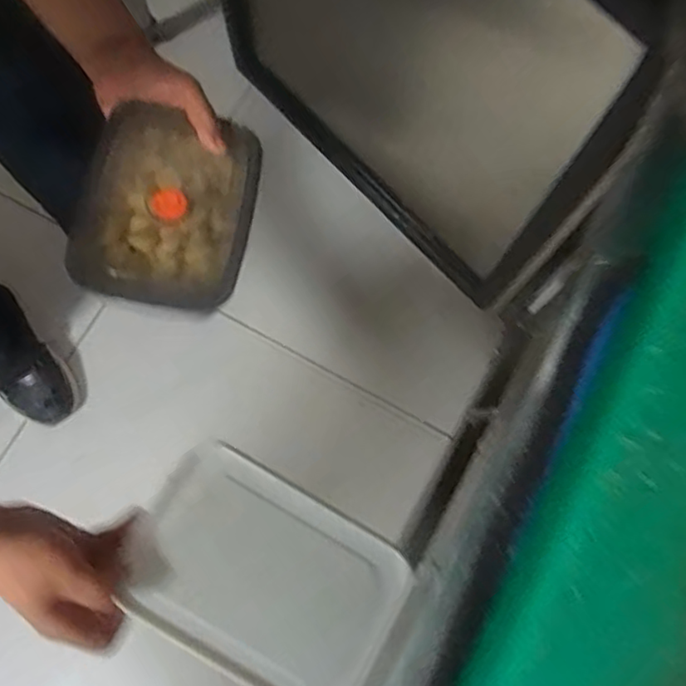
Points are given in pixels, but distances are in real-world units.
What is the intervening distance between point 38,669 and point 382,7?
1.112 m

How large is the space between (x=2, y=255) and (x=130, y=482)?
43.5 cm

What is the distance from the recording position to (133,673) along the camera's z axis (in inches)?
41.88

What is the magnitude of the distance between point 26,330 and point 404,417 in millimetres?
620

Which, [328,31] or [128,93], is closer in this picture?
[128,93]

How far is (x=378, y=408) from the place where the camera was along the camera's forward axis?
1.040 metres

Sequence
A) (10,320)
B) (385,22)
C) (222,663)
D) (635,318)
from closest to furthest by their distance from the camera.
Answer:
(635,318)
(222,663)
(385,22)
(10,320)

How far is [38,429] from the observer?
991mm

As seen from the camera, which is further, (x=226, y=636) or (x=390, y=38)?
(x=390, y=38)

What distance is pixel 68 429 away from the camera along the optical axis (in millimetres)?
1009

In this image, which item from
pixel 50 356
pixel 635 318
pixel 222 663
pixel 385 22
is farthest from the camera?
pixel 50 356

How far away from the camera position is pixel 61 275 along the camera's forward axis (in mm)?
1087

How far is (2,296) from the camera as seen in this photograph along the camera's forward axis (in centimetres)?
95.1

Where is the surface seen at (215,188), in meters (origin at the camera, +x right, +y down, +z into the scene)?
(-0.113, -0.137, 0.558)

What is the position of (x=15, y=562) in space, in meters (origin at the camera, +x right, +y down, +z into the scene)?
(-0.230, 0.154, 0.442)

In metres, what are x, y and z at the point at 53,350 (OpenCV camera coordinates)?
(-0.479, 0.013, 1.042)

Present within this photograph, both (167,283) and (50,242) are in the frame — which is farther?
(50,242)

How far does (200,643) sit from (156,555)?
0.246ft

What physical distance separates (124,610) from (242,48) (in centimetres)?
76.6

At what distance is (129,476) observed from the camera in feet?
3.309

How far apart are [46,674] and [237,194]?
0.913 meters

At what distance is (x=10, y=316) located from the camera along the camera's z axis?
0.945m

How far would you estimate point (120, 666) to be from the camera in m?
1.066
